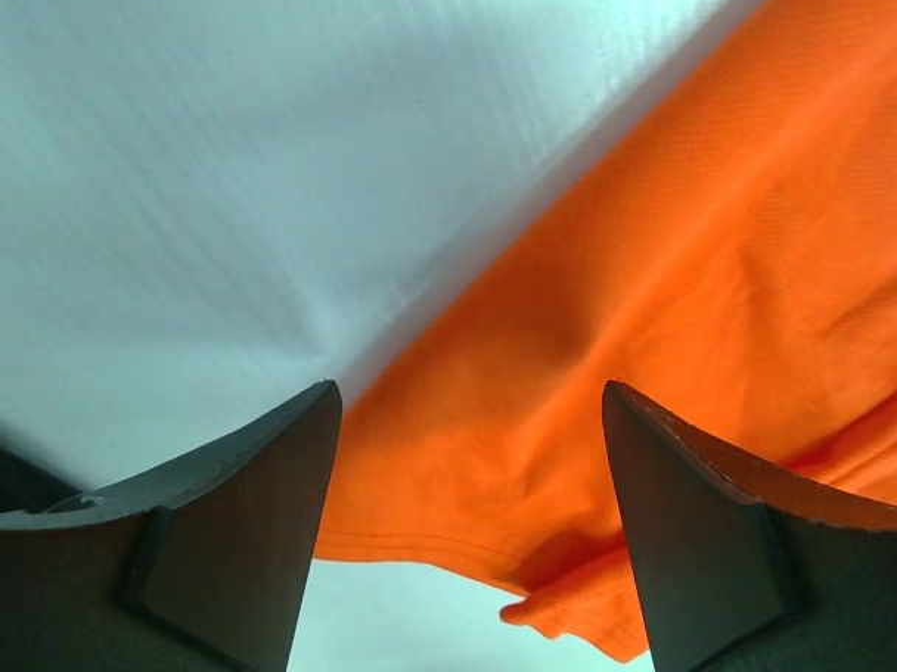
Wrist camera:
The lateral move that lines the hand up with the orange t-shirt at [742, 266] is 7 centimeters right.
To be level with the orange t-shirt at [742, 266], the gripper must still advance 2 centimeters.
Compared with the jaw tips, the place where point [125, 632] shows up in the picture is lower.
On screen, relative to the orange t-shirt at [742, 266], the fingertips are lower.
